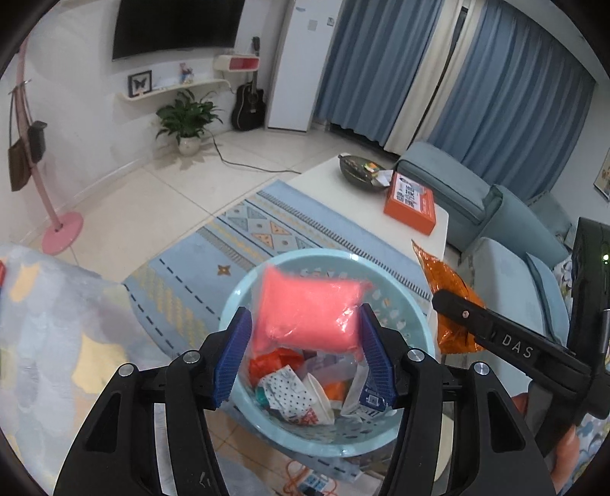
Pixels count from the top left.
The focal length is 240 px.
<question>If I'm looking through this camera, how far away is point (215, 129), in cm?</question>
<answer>Roughly 190.6 centimeters</answer>
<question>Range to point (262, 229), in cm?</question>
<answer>Roughly 69.9 centimeters</answer>
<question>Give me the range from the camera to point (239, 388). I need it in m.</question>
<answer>Roughly 0.186 meters</answer>
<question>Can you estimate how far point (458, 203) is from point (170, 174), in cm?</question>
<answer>Roughly 199.0 centimeters</answer>
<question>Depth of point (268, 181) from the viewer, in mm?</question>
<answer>Roughly 1580 millimeters</answer>
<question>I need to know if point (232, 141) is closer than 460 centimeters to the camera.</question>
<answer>Yes</answer>
